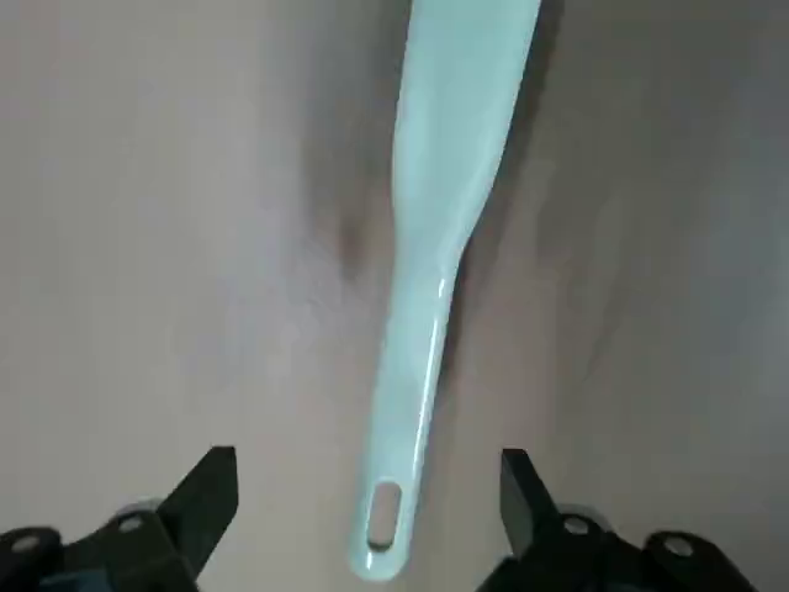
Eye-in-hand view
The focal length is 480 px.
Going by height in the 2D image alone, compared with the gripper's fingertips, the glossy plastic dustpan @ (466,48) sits higher.
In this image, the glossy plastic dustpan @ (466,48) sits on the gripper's right.
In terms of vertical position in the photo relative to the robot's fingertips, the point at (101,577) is further down.
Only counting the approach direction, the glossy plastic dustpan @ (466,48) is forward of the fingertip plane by 10 millimetres.
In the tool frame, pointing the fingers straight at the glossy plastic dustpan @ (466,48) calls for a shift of 30 millimetres to the right and 130 millimetres up.
